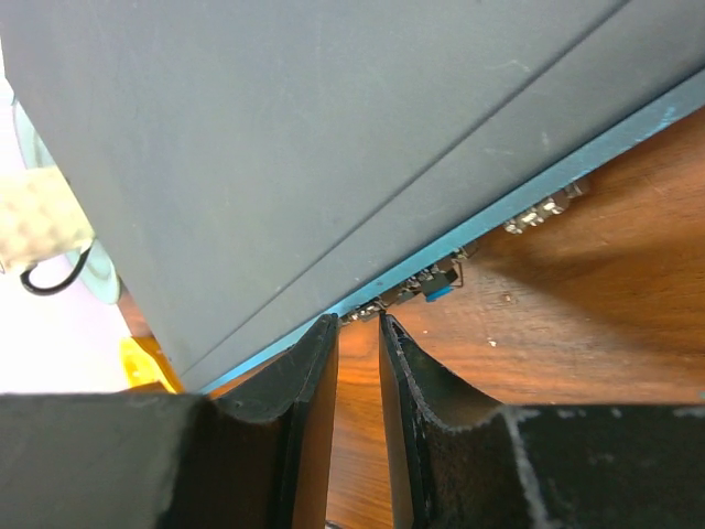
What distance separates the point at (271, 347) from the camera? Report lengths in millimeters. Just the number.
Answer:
203
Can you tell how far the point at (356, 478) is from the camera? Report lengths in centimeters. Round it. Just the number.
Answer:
28
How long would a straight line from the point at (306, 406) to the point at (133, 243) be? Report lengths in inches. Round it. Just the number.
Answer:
10
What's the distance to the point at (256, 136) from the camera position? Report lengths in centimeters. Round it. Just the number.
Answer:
15
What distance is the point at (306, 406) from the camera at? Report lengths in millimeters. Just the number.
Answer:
72
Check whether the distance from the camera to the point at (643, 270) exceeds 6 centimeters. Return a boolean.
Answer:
True
